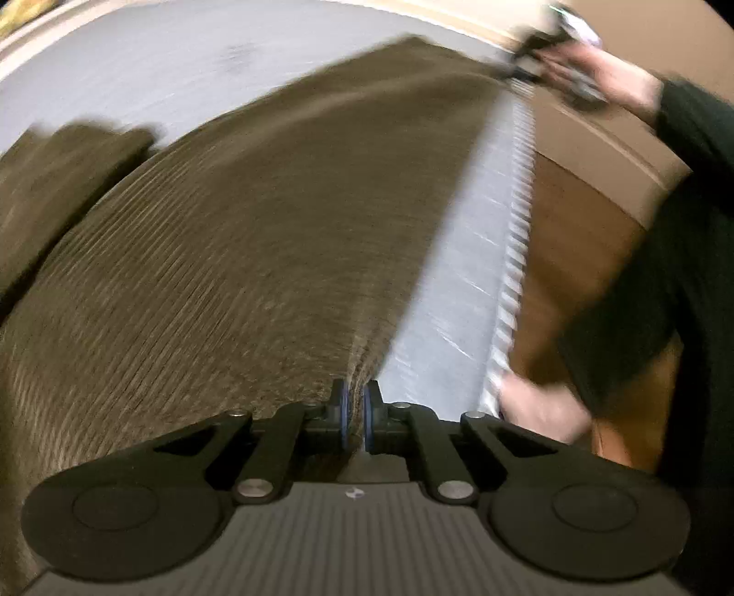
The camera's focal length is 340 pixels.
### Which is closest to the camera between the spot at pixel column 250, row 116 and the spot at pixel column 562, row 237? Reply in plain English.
The spot at pixel column 250, row 116, by the look of it.

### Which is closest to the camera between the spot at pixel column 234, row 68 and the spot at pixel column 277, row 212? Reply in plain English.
The spot at pixel column 277, row 212, by the look of it.

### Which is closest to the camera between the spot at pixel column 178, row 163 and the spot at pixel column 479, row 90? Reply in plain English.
The spot at pixel column 178, row 163, by the look of it.

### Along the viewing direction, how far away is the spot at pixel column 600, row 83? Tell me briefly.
289 millimetres from the camera.

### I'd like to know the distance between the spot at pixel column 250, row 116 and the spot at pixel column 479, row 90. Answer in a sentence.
They're about 316 millimetres apart.

